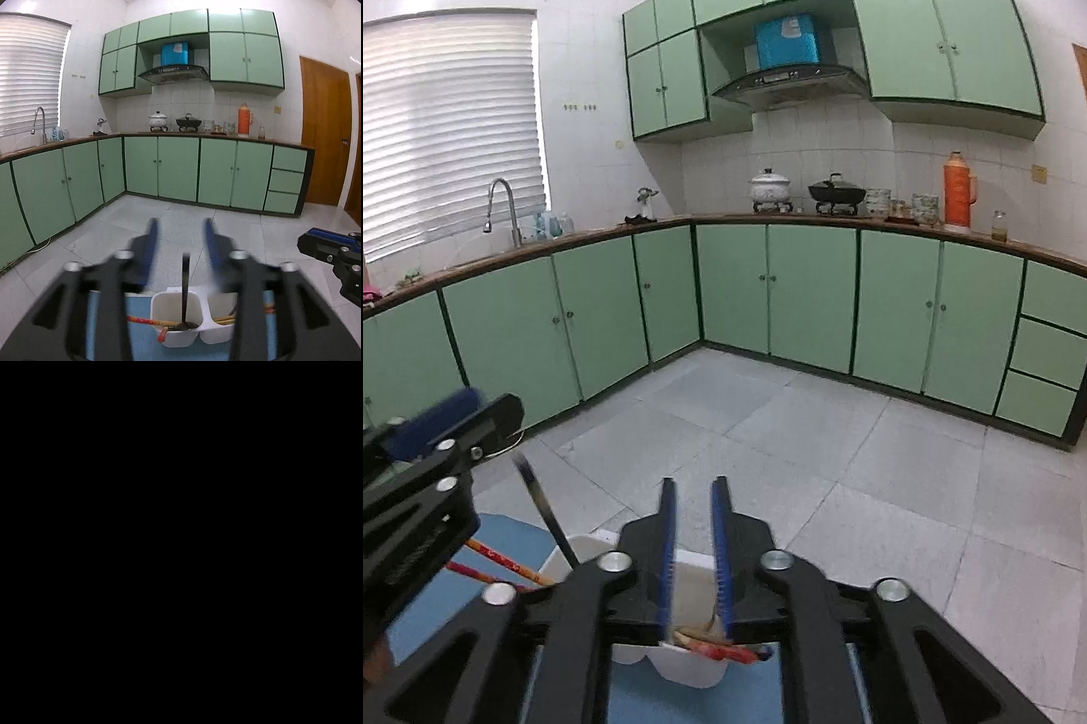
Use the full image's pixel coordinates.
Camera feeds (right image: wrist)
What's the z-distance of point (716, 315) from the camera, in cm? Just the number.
219.0
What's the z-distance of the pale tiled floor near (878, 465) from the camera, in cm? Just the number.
124.9
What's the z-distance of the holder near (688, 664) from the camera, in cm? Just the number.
20.5
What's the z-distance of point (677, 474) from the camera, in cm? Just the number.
127.2
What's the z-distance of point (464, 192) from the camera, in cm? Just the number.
142.4
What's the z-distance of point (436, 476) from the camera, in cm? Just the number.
9.3
